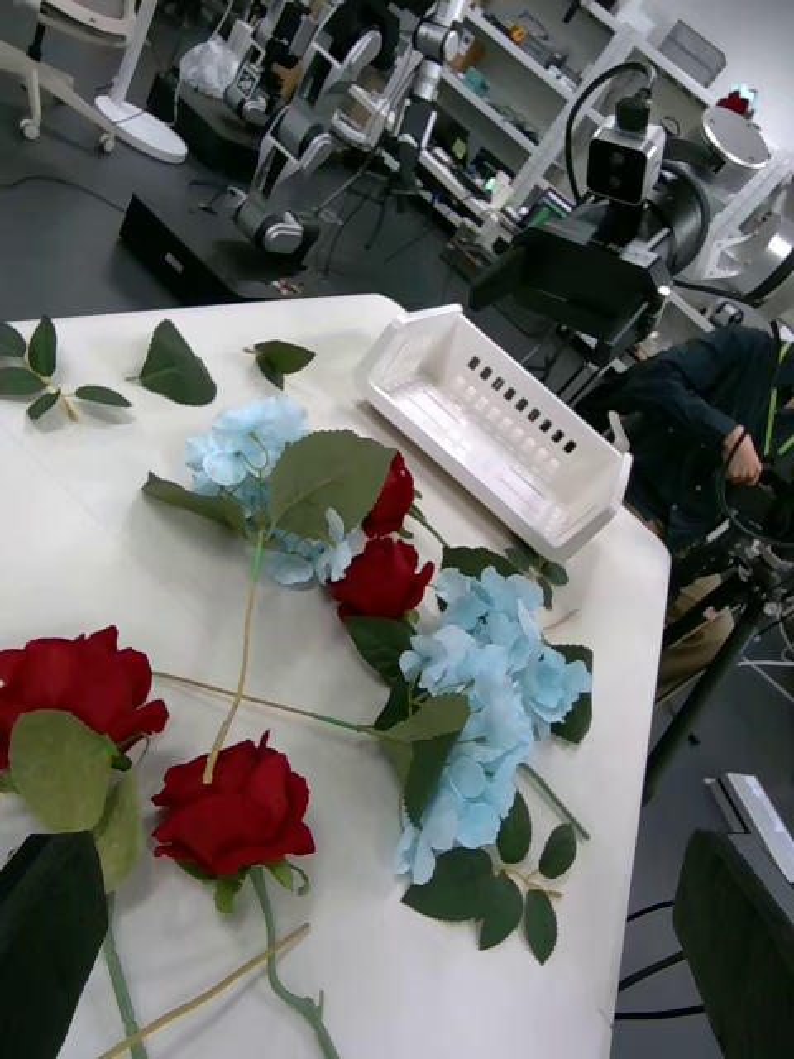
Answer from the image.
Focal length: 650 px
Question: Suppose the leaf located at [169, 366] is to be moved into the stem located at [306, 1010]'s column of the photo. Is the needed shift toward the right?
Answer: yes

Question: In the OpenGL convention, where the camera looks down the negative z axis, which object has the more negative z value, the red flower located at [252, 803] or the rose located at [381, 579]?
Answer: the rose

Question: A point further along the ray from the rose located at [381, 579] past the red flower located at [252, 803] lies on which side of the red flower located at [252, 803], right or left?
Answer: left

Question: If a lamp at the camera lit two equally pale objects, which would get more light, the leaf located at [169, 366] or the stem located at [306, 1010]?
Answer: the stem

Question: When pixel columns are numbered from the left, which object has the smaller column index, the leaf located at [169, 366] or the rose located at [381, 579]?
Answer: the leaf

Question: With a gradient filter shading the upper part of the frame, which of the stem located at [306, 1010] or the rose located at [381, 579] receives heavier shading?
Answer: the rose

